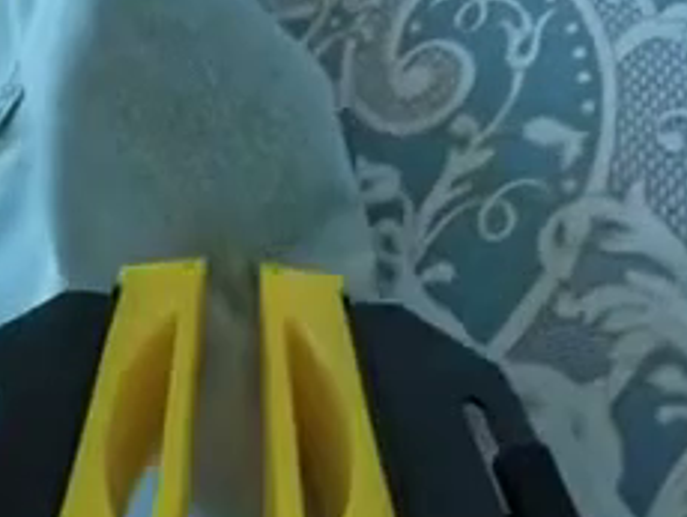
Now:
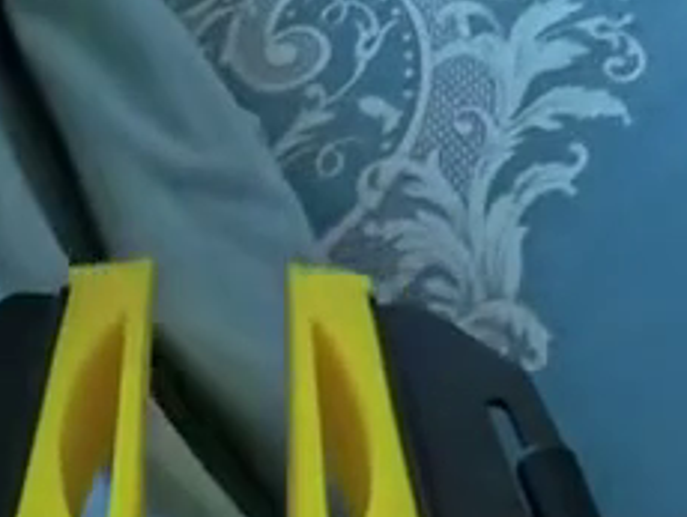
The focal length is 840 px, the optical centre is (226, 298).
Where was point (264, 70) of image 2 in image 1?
[394, 107]
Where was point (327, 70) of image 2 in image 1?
[474, 92]
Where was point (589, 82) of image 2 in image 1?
out of view
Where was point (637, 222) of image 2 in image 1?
out of view
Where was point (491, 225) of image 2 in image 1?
out of view
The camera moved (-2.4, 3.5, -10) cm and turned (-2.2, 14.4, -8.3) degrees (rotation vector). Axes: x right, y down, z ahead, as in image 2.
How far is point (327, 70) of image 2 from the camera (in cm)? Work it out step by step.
Same point in image 1: (474, 92)
Lens distortion: too large to triangulate
Estimated depth ≈ 42.0 cm
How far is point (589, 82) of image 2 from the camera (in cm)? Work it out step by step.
Same point in image 1: out of view, so can't triangulate
Estimated depth ≈ 37.3 cm
